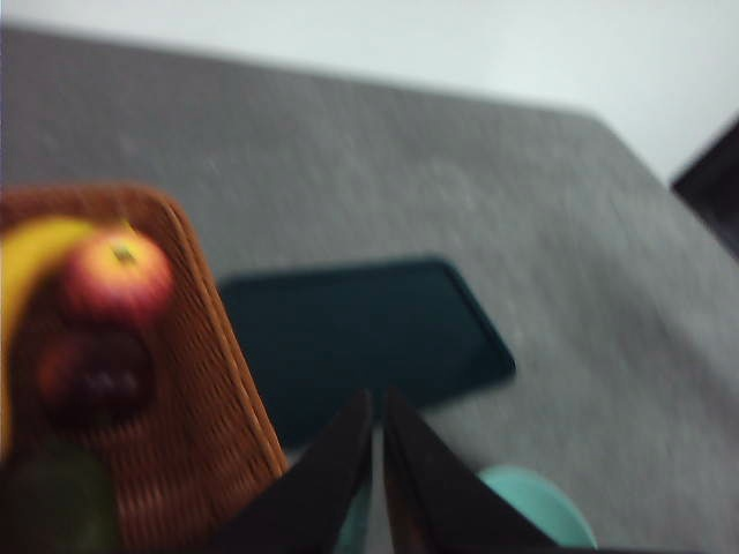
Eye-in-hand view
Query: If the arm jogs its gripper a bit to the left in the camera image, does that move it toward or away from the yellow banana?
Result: toward
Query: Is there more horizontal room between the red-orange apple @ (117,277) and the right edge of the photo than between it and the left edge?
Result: yes
